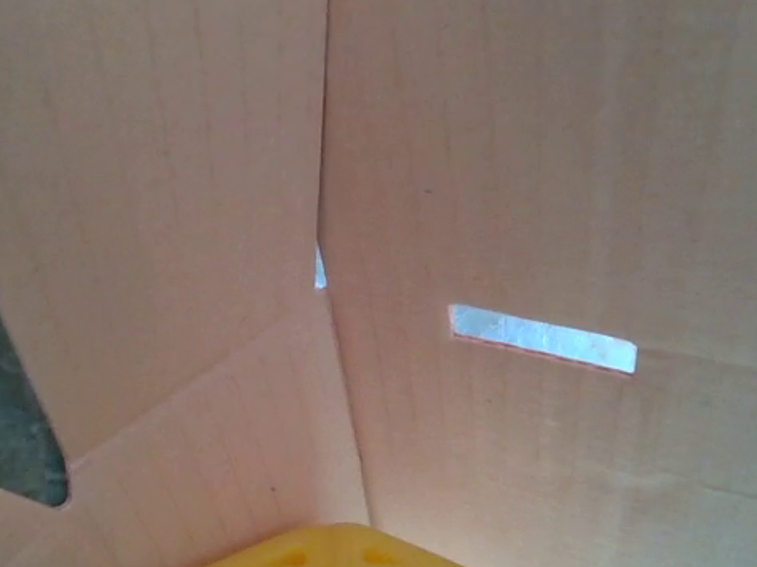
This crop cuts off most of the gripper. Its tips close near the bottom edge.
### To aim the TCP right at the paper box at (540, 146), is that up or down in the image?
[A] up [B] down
A

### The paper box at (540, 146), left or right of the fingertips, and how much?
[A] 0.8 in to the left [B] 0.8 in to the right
B

